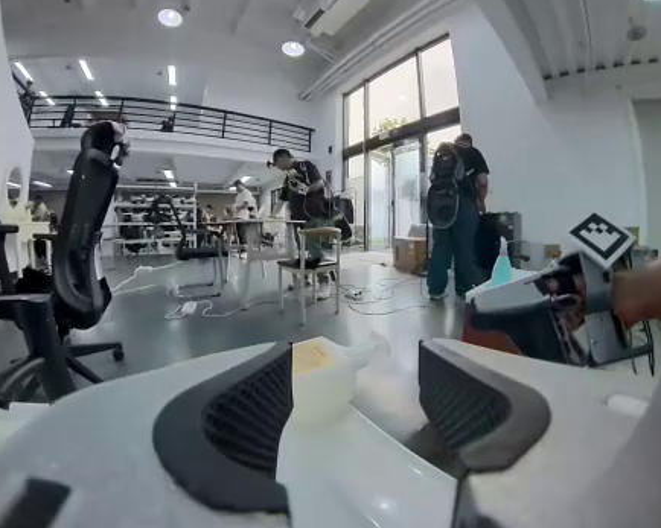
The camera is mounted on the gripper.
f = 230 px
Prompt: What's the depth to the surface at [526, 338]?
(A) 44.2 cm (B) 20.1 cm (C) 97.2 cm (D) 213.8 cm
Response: (B)

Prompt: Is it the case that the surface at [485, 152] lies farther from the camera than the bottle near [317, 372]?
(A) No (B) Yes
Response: (B)

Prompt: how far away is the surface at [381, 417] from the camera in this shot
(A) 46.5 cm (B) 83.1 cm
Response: (B)

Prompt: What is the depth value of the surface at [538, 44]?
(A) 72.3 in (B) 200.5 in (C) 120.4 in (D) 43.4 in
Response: (D)

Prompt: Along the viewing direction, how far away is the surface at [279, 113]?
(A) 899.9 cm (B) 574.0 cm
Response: (B)

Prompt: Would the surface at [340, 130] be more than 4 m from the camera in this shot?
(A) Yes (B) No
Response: (A)

